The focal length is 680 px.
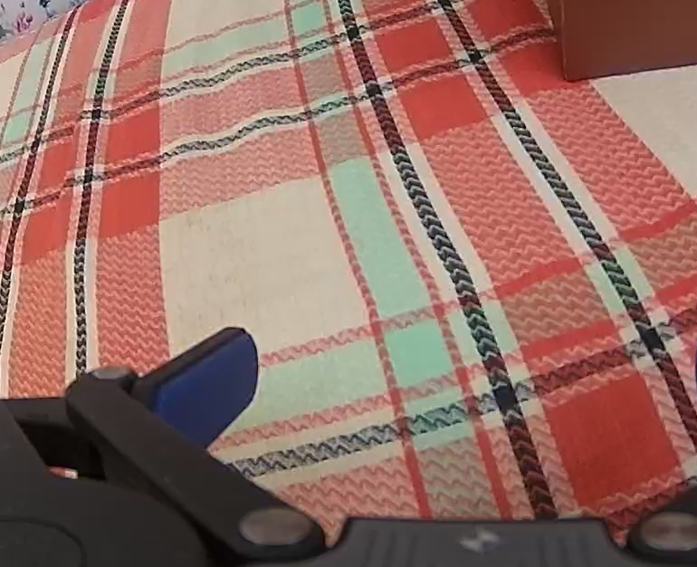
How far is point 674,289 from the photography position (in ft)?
0.675

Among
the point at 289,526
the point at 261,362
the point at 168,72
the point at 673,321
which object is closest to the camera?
the point at 289,526

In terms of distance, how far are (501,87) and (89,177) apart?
0.207 meters

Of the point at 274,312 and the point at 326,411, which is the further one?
the point at 274,312

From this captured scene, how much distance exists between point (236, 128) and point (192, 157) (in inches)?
1.00

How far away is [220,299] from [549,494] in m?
0.141

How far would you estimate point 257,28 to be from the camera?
358mm

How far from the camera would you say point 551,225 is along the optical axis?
23.6 cm

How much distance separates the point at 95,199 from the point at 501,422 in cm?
22.0

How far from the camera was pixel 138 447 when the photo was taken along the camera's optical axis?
81mm

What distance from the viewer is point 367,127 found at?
29.0 cm

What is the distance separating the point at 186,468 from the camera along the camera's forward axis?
0.078 metres

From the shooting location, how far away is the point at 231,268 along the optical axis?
0.267m

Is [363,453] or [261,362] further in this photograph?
[261,362]

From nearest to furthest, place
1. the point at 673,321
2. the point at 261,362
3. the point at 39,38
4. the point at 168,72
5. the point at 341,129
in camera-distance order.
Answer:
1. the point at 673,321
2. the point at 261,362
3. the point at 341,129
4. the point at 168,72
5. the point at 39,38

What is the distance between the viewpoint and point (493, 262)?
0.234 metres

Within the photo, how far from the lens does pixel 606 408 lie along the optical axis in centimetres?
19.2

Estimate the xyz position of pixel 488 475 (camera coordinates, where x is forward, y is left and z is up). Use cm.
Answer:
(19.3, -3.9, -5.8)

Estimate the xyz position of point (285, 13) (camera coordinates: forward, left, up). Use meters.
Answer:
(0.358, 0.039, 0.149)

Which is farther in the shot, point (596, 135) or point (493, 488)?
point (596, 135)

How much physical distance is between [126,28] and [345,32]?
160 mm

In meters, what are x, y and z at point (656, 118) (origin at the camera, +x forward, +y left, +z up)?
(0.248, -0.124, 0.065)

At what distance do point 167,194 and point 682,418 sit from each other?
232 mm
